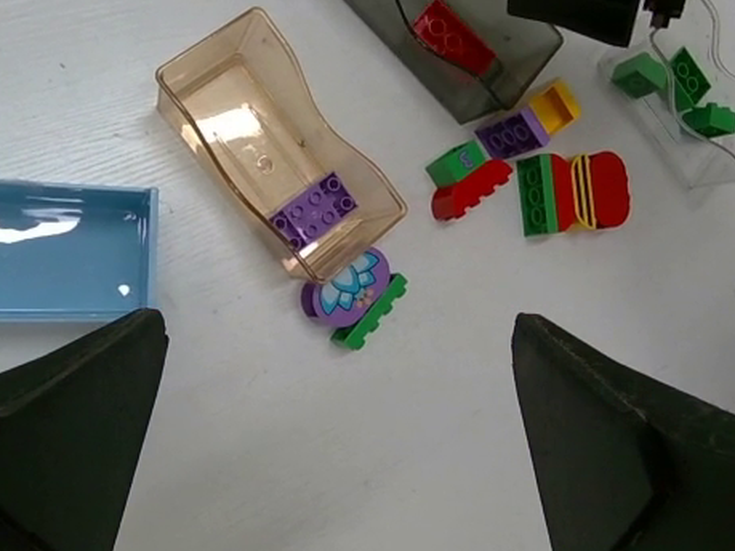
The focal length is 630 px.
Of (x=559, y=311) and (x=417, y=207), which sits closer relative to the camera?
(x=417, y=207)

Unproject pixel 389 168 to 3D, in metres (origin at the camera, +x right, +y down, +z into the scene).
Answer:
(0.017, -0.082, 0.480)

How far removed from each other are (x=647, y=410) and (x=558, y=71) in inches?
20.15

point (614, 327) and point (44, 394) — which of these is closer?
point (44, 394)

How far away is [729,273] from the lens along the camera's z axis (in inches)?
24.12

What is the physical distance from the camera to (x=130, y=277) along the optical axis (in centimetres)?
40.7

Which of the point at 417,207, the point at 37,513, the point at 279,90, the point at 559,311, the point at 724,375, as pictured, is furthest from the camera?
the point at 724,375

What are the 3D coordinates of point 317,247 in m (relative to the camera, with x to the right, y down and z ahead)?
(-0.035, -0.020, 0.438)

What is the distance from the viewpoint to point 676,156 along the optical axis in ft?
1.940

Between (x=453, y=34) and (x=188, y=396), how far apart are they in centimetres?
32.4

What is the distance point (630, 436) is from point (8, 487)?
0.279 feet

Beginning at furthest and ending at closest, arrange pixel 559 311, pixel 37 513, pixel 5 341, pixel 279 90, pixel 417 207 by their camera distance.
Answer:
pixel 559 311
pixel 417 207
pixel 279 90
pixel 5 341
pixel 37 513

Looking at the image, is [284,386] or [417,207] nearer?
[284,386]

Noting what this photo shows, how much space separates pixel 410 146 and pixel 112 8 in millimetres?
231

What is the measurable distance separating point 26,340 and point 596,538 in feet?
1.242

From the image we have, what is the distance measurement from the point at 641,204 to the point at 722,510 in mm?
560

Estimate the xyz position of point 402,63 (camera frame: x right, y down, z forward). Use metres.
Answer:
(0.028, -0.166, 0.487)

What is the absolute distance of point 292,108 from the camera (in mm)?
434

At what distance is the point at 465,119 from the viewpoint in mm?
495

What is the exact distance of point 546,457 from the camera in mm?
123

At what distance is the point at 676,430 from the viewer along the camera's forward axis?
0.261ft

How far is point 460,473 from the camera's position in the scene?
49.7 cm

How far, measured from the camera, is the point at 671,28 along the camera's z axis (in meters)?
0.594
